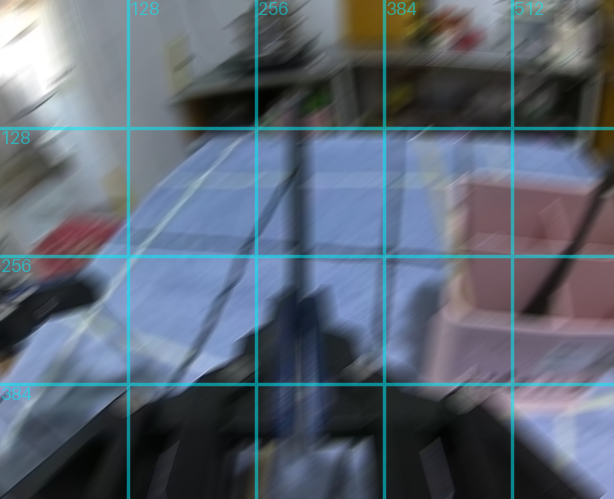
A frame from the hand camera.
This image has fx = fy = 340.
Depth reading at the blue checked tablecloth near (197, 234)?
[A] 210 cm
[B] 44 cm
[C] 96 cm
B
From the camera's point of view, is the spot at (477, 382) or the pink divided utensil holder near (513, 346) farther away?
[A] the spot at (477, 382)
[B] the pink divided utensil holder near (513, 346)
A
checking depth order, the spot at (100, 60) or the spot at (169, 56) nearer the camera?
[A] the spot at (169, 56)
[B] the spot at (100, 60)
B
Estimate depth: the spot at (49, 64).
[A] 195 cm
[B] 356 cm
A
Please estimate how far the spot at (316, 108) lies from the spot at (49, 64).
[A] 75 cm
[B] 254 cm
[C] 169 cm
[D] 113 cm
B
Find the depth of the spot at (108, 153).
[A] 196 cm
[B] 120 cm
B
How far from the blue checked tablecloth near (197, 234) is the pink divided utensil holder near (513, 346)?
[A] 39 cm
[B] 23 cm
A
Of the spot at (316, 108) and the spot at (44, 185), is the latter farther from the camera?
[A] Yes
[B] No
A
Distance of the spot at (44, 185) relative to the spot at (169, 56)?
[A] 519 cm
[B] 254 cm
B
